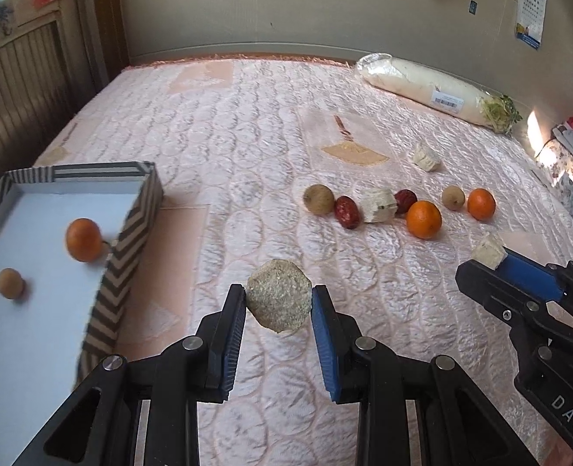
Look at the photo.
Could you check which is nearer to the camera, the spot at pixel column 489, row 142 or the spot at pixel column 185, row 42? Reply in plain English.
Of the spot at pixel column 489, row 142 and the spot at pixel column 185, row 42, the lower depth value goes to the spot at pixel column 489, row 142.
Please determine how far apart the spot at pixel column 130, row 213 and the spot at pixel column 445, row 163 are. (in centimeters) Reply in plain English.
The Euclidean distance from the spot at pixel column 130, row 213 to the spot at pixel column 445, row 163 measures 34.0 cm.
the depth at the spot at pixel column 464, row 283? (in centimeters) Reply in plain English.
The spot at pixel column 464, row 283 is at a depth of 11.7 cm.
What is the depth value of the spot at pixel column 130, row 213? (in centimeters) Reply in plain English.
In this image, the depth of the spot at pixel column 130, row 213 is roughly 15.7 cm.
